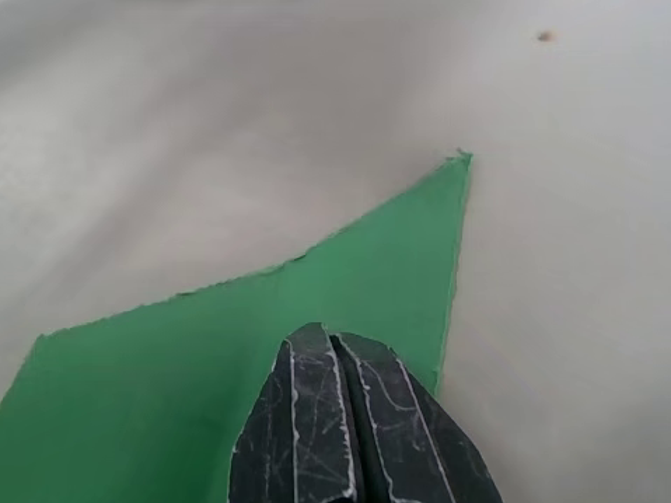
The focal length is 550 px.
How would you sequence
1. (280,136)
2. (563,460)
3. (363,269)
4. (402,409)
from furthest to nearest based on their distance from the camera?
(280,136), (363,269), (563,460), (402,409)

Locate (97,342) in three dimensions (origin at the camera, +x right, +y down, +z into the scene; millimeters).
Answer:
(-49, 19, 109)

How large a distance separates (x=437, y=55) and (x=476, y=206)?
0.200 ft

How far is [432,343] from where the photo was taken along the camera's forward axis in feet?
0.337

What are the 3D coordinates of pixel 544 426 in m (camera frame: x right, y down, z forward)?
(0.036, 0.031, 0.096)

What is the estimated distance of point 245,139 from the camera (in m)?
0.150

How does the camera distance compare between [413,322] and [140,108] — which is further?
[140,108]

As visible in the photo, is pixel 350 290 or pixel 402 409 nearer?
pixel 402 409

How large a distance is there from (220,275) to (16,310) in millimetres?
49

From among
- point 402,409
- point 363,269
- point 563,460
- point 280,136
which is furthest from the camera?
point 280,136

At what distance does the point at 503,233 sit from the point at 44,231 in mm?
115

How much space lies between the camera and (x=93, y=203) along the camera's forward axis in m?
0.144

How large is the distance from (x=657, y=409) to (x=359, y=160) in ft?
0.272

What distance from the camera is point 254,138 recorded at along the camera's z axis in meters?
0.150

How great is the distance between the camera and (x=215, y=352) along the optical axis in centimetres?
10.6

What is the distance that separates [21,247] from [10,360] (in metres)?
0.034

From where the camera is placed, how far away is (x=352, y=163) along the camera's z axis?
0.140m

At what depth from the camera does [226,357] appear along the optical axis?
0.343ft

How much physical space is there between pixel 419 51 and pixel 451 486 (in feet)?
0.449

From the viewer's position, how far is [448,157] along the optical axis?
138mm

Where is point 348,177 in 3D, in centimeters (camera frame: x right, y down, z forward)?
(0.3, -1.8, 13.7)

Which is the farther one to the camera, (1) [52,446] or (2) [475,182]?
(2) [475,182]

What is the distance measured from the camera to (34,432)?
3.91 inches
